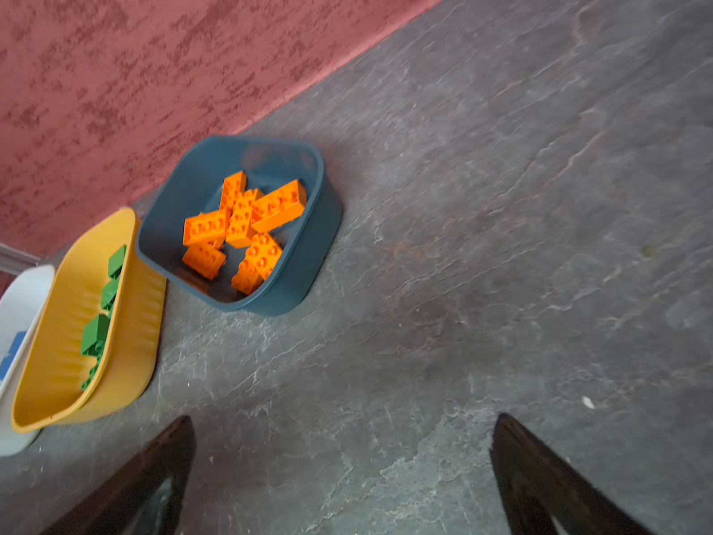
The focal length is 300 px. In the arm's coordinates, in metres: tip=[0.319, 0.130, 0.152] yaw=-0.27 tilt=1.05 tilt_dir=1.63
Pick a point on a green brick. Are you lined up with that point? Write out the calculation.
Green brick: at (94, 340)
Going straight down, the gripper lands at: (438, 435)
Offset right in the picture ≈ -0.390 m
Offset up in the picture ≈ 0.100 m
Picture right, in the arm's axes = (cos(yaw), sin(yaw)) = (cos(-0.27), sin(-0.27)) = (0.964, -0.267)
Picture up, in the arm's axes = (-sin(yaw), cos(yaw)) = (0.267, 0.964)
Move = offset right * picture right + offset up * picture up = -0.390 * (0.964, -0.267) + 0.100 * (0.267, 0.964) = (-0.349, 0.201) m
New position = tip + move = (0.319, 0.130) + (-0.349, 0.201) = (-0.030, 0.331) m
Distance to move = sqrt((-0.349)^2 + 0.201^2) = 0.403 m
Lined up (within 0.02 m)? 0.403 >= 0.02, so no
